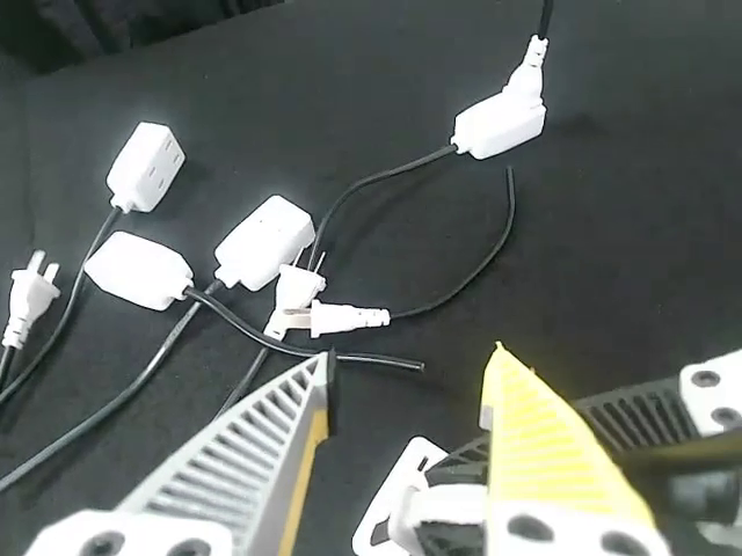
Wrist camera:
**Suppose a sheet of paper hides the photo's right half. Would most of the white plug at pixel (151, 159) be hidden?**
no

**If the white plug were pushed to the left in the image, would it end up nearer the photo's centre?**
no

